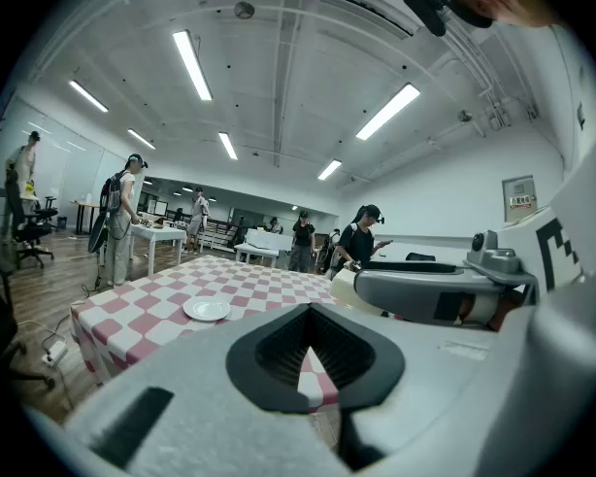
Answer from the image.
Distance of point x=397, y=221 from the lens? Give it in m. about 2.74 m
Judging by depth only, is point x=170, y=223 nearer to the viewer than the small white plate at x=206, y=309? no
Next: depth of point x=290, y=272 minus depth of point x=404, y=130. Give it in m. about -0.82 m
